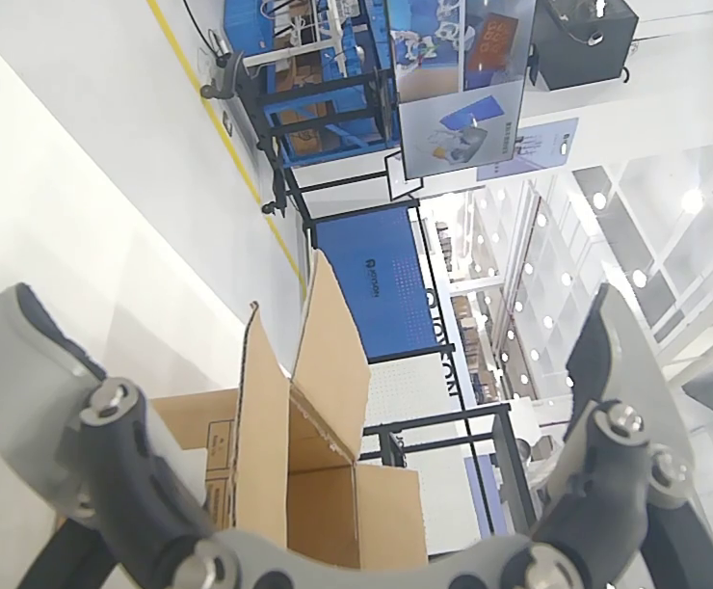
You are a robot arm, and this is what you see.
(1) What is the distance between the camera and the spot at (620,86)?
(A) 2.34 m
(B) 3.37 m
(C) 6.98 m
(D) 4.85 m
Solution: B
(2) Is it the spot at (389,34) or the spot at (104,469) that's closer to the camera?
(A) the spot at (104,469)
(B) the spot at (389,34)
Solution: A
(3) distance camera the spot at (641,86)
(A) 1.74 m
(B) 3.33 m
(C) 0.47 m
(D) 0.90 m
Solution: B
(4) What depth does the camera see the spot at (560,76) at?
(A) 6.92 m
(B) 3.37 m
Solution: B
